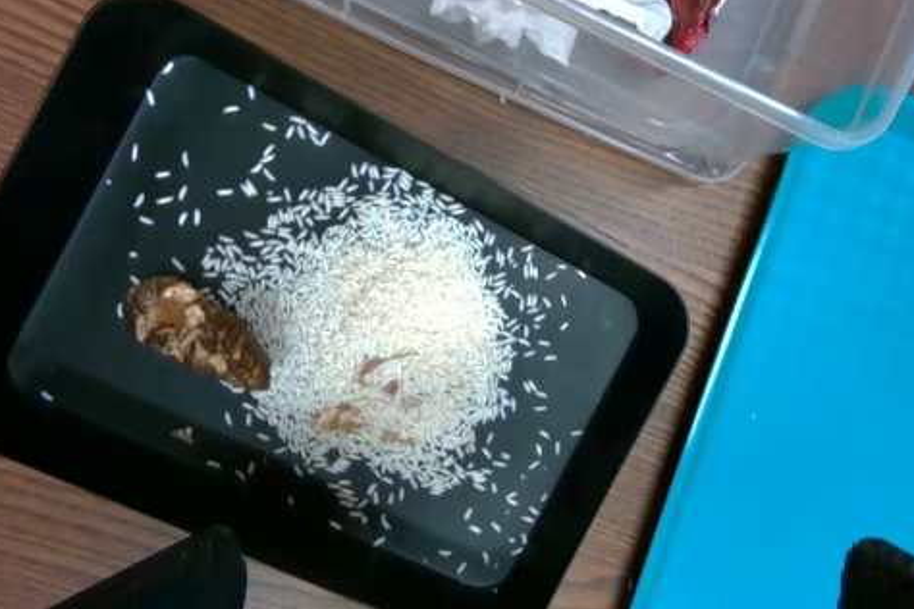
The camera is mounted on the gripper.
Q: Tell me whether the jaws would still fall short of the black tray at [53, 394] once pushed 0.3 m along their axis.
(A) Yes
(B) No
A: (B)
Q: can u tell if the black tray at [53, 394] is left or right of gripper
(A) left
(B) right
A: (A)
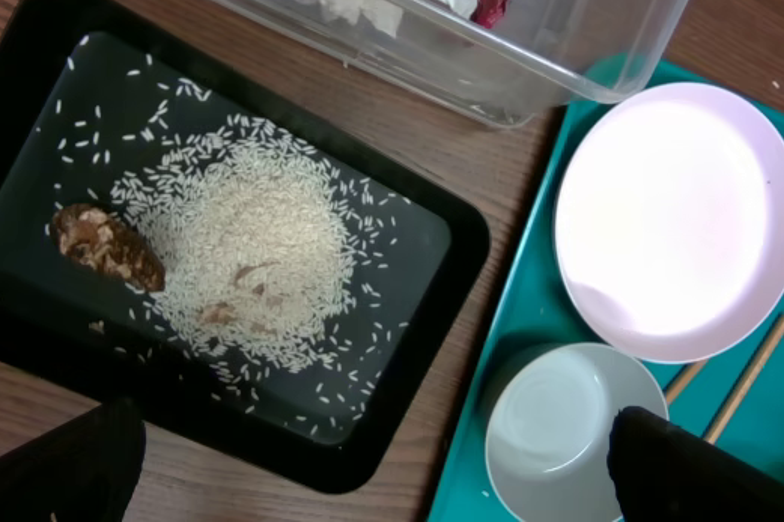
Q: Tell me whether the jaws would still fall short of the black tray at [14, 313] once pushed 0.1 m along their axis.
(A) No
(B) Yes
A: (B)
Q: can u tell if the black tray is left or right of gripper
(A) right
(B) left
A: (B)
